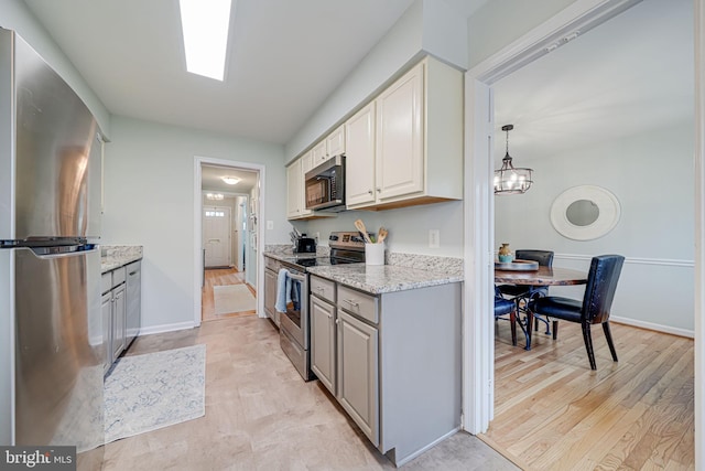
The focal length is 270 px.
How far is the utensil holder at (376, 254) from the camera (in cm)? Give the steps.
Opposite edges: (374, 242), (374, 265)
Actual span ~ 18.5 cm
Span in the image = 265 - 242 = 23 px
Distance = focal length * actual span / span in the image = 270 * 18.5 / 23 = 217.2 cm
